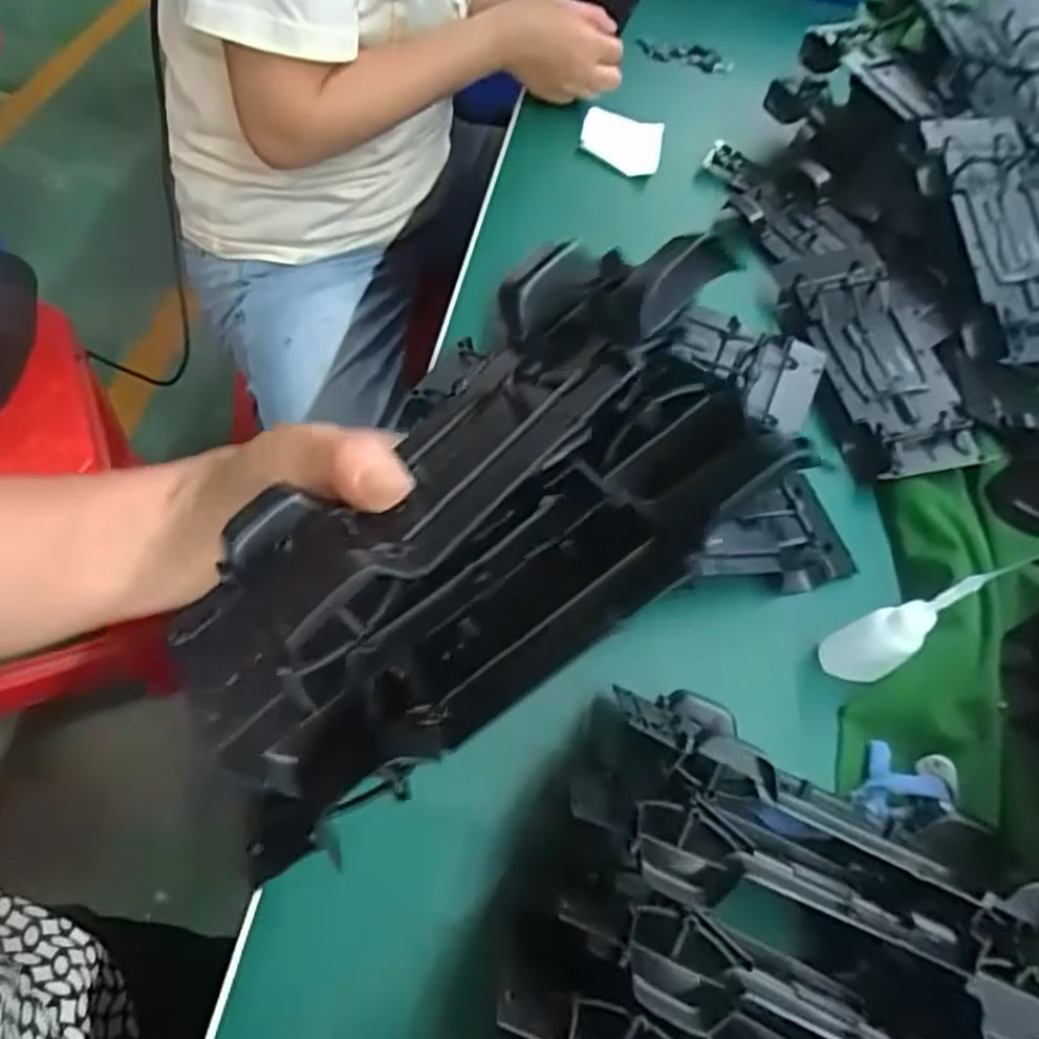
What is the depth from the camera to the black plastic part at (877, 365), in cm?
52.3
